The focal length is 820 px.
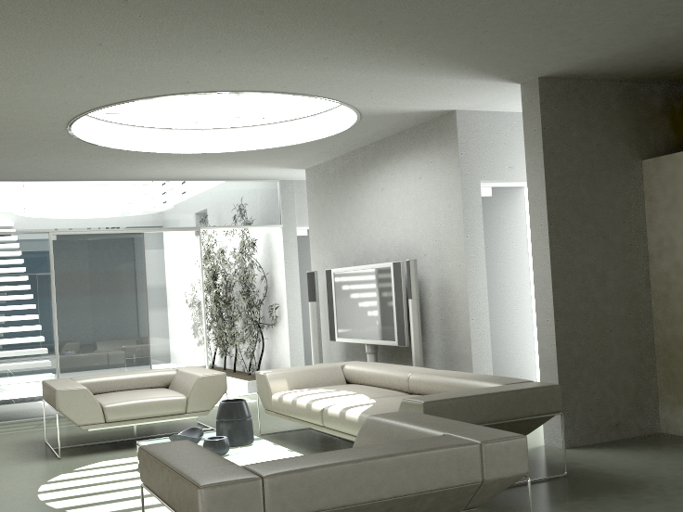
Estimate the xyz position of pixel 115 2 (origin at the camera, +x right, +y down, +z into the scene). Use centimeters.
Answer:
(-109, -123, 396)

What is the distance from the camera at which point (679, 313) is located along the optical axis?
245 inches

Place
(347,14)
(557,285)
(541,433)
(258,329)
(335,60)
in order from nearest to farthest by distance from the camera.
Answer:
(347,14) → (335,60) → (557,285) → (541,433) → (258,329)

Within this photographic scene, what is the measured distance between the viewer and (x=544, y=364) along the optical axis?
6.14 metres

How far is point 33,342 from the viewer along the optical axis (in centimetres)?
912

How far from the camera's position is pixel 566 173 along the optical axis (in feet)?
20.2

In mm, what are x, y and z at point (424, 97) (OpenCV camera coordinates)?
(645, -1233, 6498)

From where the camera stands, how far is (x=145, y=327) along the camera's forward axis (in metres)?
9.65

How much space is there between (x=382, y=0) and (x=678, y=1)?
1670 millimetres

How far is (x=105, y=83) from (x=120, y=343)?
475 cm

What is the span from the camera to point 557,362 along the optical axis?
19.7 feet

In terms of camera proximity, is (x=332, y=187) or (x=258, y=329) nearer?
(x=332, y=187)

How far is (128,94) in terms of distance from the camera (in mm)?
5710

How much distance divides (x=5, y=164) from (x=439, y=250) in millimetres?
4392

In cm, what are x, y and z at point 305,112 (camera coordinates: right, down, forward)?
(-35, -138, 798)

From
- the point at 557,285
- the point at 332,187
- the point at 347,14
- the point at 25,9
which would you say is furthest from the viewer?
the point at 332,187

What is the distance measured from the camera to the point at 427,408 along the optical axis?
15.6 ft

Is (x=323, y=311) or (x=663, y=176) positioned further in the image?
(x=323, y=311)

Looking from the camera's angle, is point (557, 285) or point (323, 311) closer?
point (557, 285)

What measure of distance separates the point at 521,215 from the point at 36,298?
5.40 m

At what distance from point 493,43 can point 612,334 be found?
8.07ft

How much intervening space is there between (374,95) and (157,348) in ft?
15.8

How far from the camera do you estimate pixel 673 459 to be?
5478mm
